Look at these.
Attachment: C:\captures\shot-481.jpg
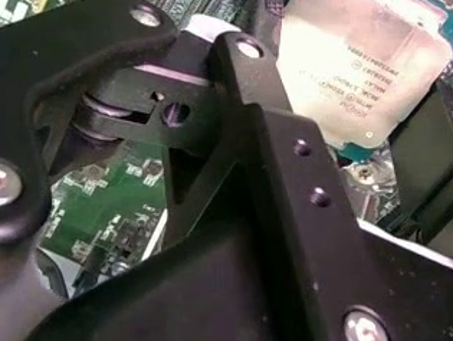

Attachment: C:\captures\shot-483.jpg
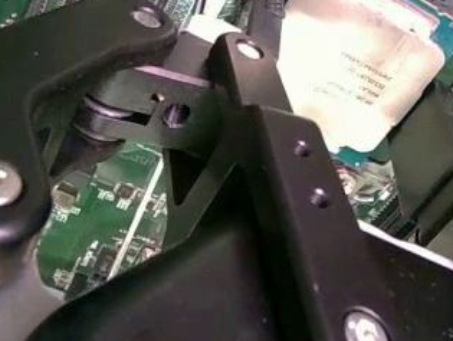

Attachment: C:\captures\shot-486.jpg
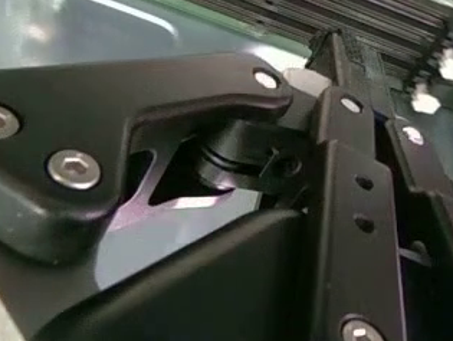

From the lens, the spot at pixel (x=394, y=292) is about 7 centimeters away.
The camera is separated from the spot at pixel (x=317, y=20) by 21 centimeters.
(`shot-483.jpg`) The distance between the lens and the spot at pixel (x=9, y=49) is 9 centimeters.
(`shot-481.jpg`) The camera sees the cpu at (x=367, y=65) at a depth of 15 centimeters.
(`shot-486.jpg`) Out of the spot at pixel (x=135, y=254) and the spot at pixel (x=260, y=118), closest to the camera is the spot at pixel (x=260, y=118).
